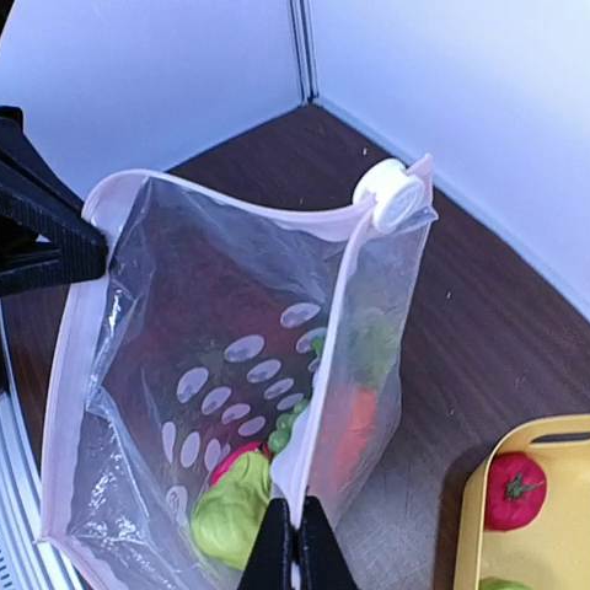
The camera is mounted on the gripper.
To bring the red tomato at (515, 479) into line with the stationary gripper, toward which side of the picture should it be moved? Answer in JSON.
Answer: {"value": "left"}
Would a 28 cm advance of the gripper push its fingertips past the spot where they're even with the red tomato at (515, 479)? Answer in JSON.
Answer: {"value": true}
